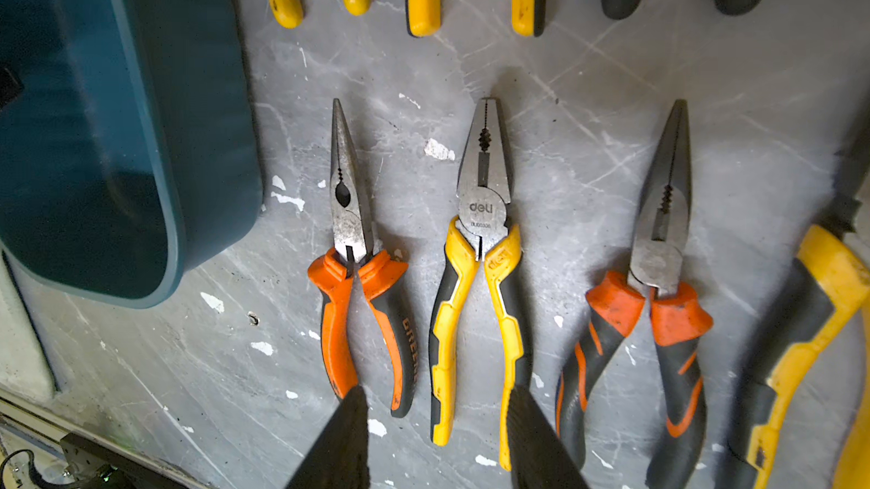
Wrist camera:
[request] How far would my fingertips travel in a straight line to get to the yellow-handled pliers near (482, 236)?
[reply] About 79 mm.
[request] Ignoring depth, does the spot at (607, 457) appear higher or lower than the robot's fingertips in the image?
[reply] Lower.
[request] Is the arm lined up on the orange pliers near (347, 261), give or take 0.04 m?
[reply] No.
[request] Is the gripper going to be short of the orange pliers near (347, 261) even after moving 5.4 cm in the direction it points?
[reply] Yes.
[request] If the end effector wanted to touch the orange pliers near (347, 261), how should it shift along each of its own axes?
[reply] Left by 44 mm, down by 27 mm, forward by 96 mm.
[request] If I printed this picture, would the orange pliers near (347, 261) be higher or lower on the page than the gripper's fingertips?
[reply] Higher.
